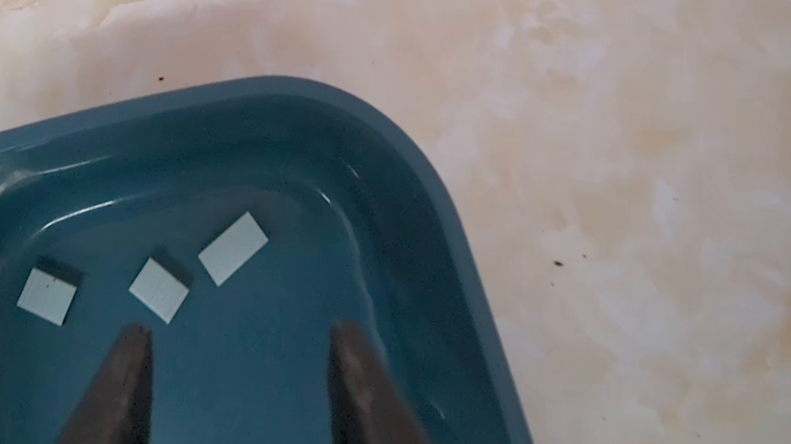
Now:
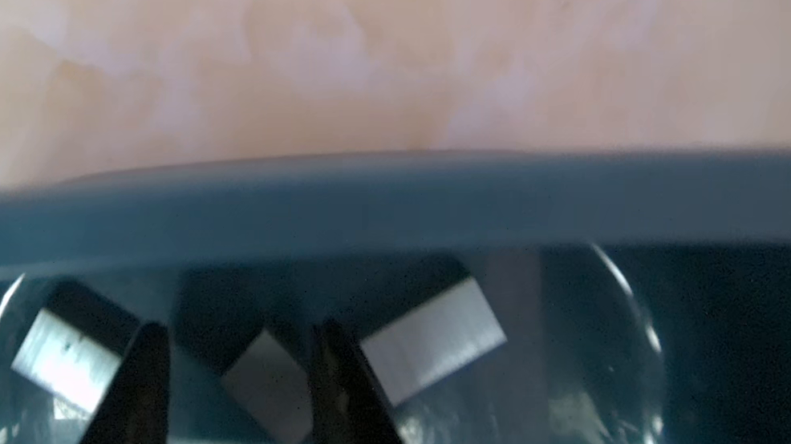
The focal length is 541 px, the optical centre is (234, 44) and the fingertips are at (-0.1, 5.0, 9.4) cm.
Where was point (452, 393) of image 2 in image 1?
[249, 275]
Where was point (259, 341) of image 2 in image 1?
[148, 263]
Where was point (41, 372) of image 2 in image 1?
[33, 304]
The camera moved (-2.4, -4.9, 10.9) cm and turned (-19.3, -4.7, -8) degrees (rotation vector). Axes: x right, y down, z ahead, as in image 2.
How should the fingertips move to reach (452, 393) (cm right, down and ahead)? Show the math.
In image 1: (249, 275)
Lens distortion: small
Corrected for the turn = (249, 275) rotated by (19.3, 4.7, 8) degrees = (273, 84)
Disparity in y = 84 - 393 = -309 px
Pixels from centre = 84 - 44 = 40 px
Depth = (focal length * move down - pixels from centre * move ahead) / disparity = (541 * (-4.9) - 40 * 10.9) / (-309) = (-2650.9 - 436) / (-309) = -3086.9 / (-309) = 10.0 cm
Right of the camera ~ 4.0 cm
Down from the camera ~ 6.0 cm
From the fingertips = (right, down, depth) - fingertips = (4.0, 6.0, 10.0) - (-0.1, 5.0, 9.4) = (4.1, 1.0, 0.6) cm
Would closing now pinch that exact spot? maybe
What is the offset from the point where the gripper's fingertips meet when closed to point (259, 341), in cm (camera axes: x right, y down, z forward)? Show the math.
In image 1: (148, 263)
Lens distortion: small
Corrected for the turn = (148, 263) rotated by (19.3, 4.7, 8) degrees = (183, 59)
Disparity in y = 59 - 341 = -282 px
Pixels from centre = 59 - 44 = 15 px
Depth = (focal length * move down - pixels from centre * move ahead) / disparity = (541 * (-4.9) - 15 * 10.9) / (-282) = (-2650.9 - 163.5) / (-282) = -2814.4 / (-282) = 10.0 cm
Right of the camera ~ 0.5 cm
Down from the camera ~ 5.1 cm
From the fingertips = (right, down, depth) - fingertips = (0.5, 5.1, 10.0) - (-0.1, 5.0, 9.4) = (0.6, 0.1, 0.6) cm
Would closing now pinch that exact spot? yes
